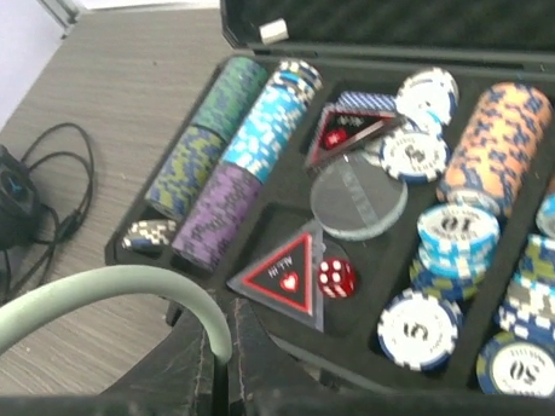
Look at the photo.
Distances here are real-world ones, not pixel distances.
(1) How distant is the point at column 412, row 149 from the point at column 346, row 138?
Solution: around 45 millimetres
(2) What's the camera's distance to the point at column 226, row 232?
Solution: around 350 millimetres
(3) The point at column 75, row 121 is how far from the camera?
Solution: around 614 millimetres
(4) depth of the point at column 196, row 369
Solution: around 88 millimetres
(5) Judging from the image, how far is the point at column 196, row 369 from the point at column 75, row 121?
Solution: around 587 millimetres
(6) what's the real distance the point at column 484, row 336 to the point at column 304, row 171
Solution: around 156 millimetres
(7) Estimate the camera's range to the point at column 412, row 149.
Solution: around 320 millimetres
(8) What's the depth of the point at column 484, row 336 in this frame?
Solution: around 258 millimetres
